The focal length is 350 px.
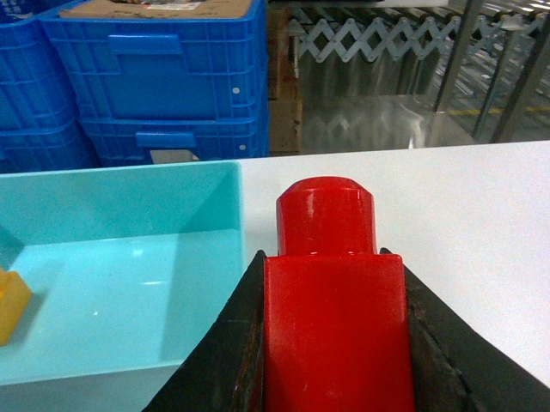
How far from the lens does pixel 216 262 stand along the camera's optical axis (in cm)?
40.7

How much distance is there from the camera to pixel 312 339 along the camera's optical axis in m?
0.075

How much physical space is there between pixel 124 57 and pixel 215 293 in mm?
409

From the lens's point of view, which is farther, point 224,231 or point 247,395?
point 224,231

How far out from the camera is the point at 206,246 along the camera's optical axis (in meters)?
0.426

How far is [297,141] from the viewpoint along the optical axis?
1.099 meters

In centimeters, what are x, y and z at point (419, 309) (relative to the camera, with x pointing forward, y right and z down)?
(7.8, 3.2, 2.2)

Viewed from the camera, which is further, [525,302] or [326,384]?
[525,302]

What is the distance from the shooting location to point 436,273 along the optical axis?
1.351ft

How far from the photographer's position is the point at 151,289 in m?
0.380

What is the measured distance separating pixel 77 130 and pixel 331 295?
0.676 m

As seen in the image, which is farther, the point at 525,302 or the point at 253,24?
the point at 253,24

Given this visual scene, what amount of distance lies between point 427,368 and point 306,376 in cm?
2.5

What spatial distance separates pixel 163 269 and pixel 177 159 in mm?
313

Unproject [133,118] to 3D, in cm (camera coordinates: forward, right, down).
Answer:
(60.3, -25.7, -17.1)

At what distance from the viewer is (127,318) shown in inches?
13.95

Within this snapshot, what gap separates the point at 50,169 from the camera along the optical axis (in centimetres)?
62.1

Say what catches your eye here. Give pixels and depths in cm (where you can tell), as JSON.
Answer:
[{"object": "shelf", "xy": [457, 51], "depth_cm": 122.6}, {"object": "red block", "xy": [331, 326], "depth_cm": 7.5}, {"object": "blue box", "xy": [121, 207]}]
